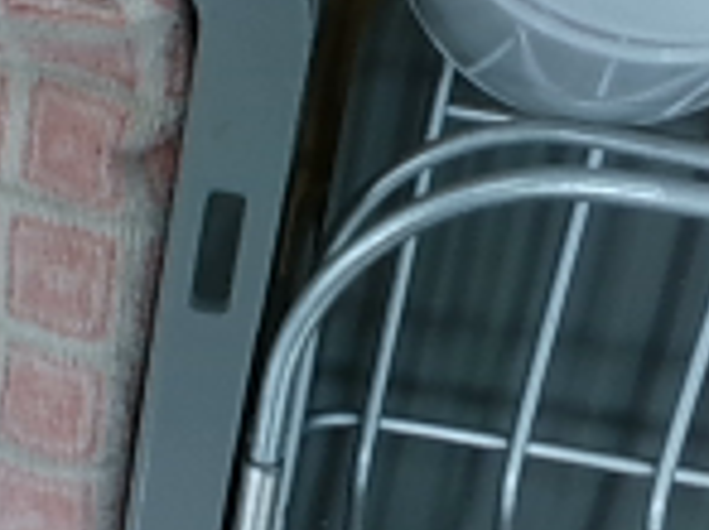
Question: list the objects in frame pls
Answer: A pink and grey checked cloth, a grey strip with a slot, a metal wire rack and part of a clear round container.

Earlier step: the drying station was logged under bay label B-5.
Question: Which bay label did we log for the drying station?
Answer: The drying station was logged under bay label B-5.

Question: what is distance between the spot at column 663, row 416 and the rack at column 677, row 445
Measure in cm. Answer in JSON.
Answer: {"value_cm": 2.4}

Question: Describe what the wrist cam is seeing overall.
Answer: A metal wire rack fills the right side, with part of a clear round container showing at the top right. A grey strip with a dark rounded slot runs down the left-middle, and a pink and grey checked cloth sits along the left edge. The image is a bit blurry and has a cool tint.

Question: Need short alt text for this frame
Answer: Wire rack beside a checked cloth

